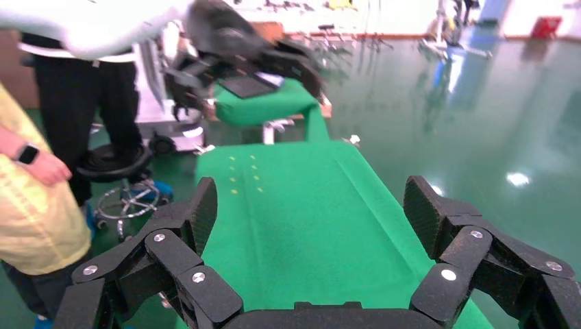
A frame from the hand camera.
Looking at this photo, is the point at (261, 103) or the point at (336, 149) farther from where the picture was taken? point at (261, 103)
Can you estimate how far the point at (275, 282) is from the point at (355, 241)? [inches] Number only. 8
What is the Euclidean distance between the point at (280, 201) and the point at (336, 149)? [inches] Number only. 13
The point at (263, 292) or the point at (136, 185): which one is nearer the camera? point at (263, 292)
